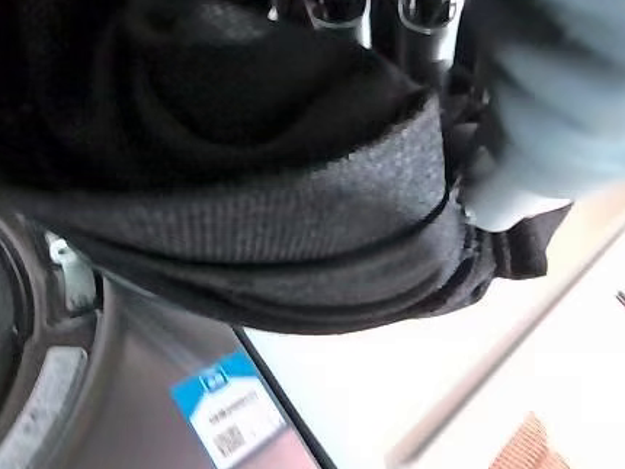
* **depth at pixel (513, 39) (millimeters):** 60
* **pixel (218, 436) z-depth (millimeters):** 353
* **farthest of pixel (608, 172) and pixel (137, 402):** pixel (137, 402)
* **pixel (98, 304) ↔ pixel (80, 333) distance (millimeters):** 26
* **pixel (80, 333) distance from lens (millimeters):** 370
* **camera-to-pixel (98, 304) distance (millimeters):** 386
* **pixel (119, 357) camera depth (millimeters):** 365
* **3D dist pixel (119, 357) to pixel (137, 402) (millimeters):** 38
